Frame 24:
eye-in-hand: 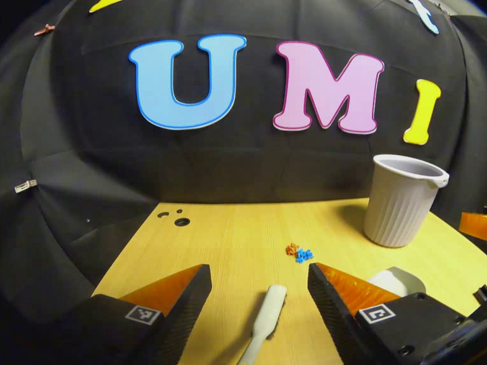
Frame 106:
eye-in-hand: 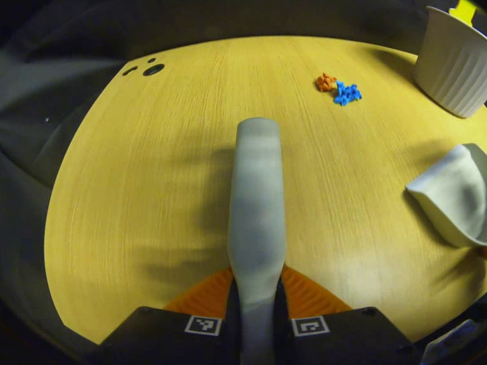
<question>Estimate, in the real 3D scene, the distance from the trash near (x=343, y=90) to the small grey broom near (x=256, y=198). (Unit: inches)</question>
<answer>10.5</answer>
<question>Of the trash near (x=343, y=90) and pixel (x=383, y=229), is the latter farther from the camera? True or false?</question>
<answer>False.</answer>
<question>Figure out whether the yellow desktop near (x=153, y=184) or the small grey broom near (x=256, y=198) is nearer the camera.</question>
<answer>small grey broom</answer>
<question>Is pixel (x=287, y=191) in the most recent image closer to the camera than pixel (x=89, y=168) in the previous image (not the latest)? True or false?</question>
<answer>True.</answer>
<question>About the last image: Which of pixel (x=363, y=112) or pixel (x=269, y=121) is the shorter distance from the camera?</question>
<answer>pixel (x=269, y=121)</answer>
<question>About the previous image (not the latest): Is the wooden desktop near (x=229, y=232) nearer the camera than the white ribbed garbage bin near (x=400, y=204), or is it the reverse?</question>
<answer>white ribbed garbage bin</answer>
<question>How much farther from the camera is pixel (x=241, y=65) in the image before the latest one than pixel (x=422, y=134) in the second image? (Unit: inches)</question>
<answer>9.6</answer>
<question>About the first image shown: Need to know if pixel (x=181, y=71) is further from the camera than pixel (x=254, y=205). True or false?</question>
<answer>False.</answer>
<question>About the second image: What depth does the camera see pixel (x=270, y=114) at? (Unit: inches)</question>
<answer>10.4</answer>
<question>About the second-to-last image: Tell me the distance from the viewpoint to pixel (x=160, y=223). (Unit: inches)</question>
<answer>24.1</answer>
